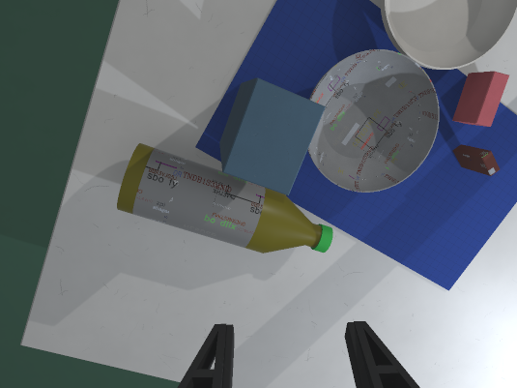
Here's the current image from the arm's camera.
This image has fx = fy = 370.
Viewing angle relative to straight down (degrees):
16
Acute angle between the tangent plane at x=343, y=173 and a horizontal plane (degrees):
48
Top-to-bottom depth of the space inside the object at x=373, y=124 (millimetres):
40
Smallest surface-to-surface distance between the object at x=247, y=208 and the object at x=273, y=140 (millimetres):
22
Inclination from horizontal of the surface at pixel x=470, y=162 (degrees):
90
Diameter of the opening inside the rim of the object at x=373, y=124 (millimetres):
138
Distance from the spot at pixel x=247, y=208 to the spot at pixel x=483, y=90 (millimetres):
277
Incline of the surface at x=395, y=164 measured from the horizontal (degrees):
52
